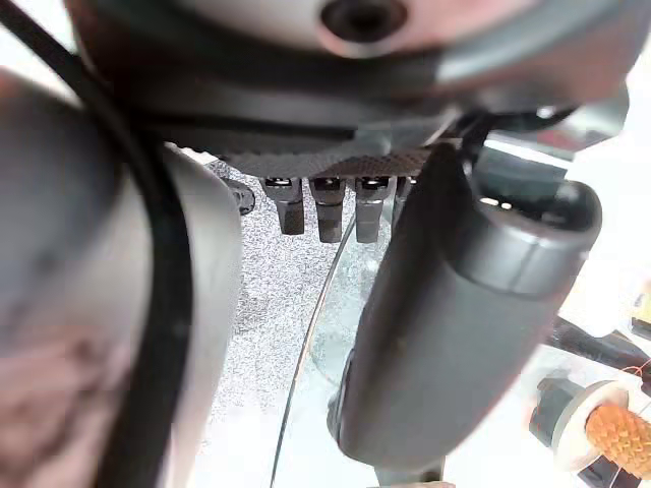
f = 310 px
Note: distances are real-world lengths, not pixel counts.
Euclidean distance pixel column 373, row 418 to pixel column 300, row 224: 11 centimetres
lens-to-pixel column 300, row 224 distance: 16 centimetres
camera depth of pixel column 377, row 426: 7 centimetres
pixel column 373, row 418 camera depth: 7 centimetres
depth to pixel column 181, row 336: 7 centimetres
